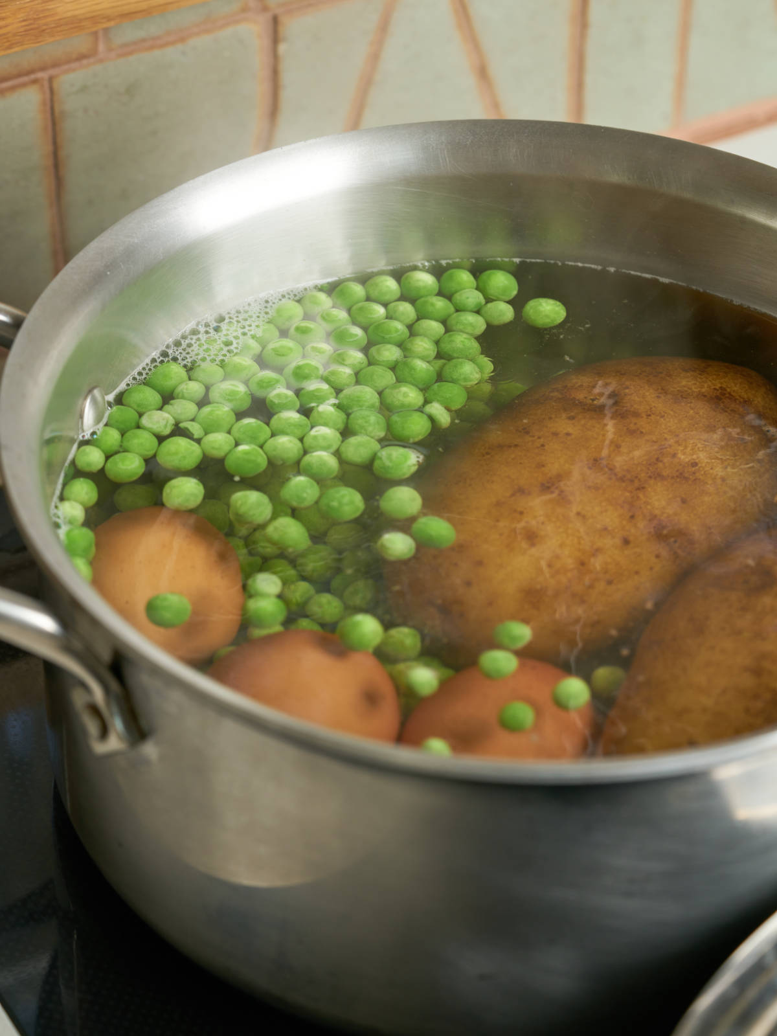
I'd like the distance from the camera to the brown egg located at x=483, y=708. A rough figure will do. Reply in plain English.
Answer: The depth of the brown egg located at x=483, y=708 is 37 centimeters.
